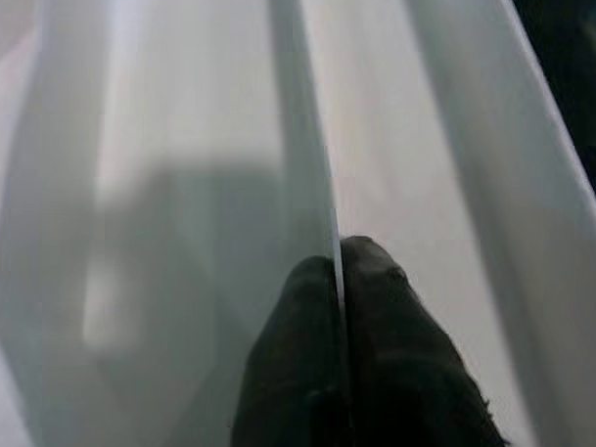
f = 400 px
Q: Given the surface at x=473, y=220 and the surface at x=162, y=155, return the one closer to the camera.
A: The surface at x=473, y=220
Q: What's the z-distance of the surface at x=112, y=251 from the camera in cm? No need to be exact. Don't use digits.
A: Twelve centimetres
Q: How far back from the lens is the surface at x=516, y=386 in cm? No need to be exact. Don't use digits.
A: Ten centimetres
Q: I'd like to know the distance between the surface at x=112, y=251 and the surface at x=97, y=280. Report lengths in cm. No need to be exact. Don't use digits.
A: One centimetre
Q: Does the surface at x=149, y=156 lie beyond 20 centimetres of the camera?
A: No
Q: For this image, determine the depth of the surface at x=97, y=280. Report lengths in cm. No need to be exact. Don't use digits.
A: Twelve centimetres
